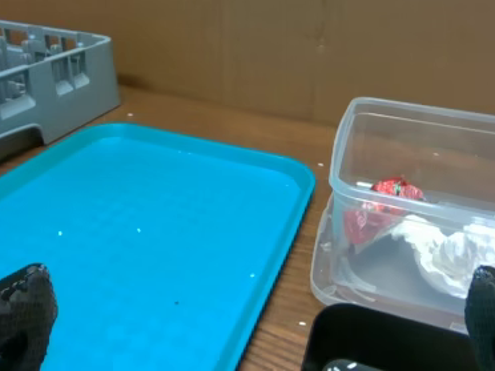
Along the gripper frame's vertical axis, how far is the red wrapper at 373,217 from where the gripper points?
down by 10.9 centimeters
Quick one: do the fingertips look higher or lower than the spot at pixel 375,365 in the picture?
higher
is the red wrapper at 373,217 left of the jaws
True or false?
false
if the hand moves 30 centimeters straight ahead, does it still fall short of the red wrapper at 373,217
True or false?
false
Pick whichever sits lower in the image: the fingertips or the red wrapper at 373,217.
the fingertips
